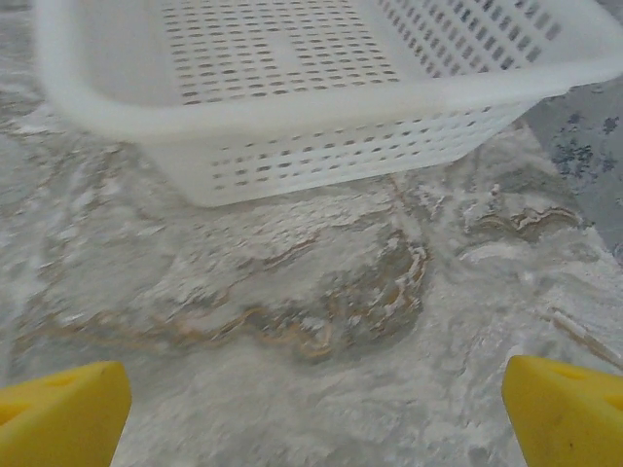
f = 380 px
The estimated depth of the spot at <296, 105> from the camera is 127 millimetres.
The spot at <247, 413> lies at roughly 174 millimetres from the camera.
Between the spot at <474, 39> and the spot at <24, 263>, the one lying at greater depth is the spot at <474, 39>.
